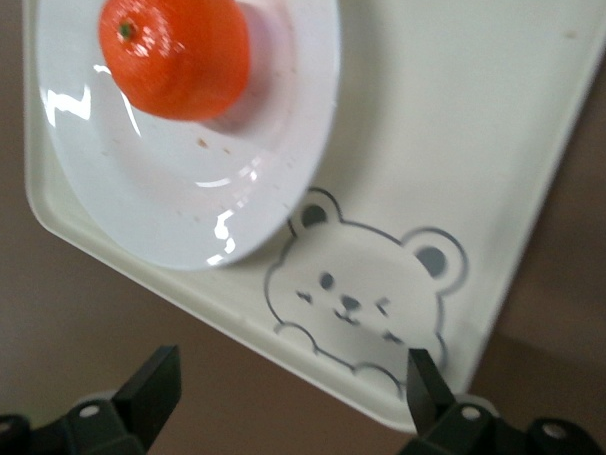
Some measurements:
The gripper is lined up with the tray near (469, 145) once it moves 7.8 cm right and 9.0 cm up.
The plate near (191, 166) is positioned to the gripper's left.
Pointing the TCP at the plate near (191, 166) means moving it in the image up.
